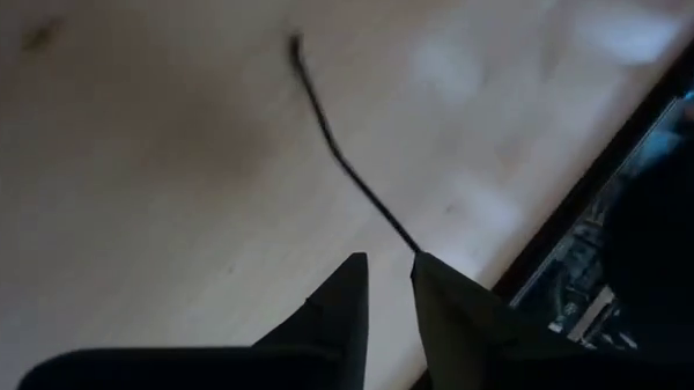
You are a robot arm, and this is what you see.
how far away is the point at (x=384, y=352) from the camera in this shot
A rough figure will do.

24 centimeters

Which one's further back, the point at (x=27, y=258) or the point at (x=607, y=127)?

the point at (x=607, y=127)

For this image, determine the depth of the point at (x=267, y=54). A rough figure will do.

10 centimeters

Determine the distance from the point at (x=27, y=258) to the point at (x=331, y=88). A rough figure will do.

9 centimeters

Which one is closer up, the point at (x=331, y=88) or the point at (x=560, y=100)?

the point at (x=331, y=88)

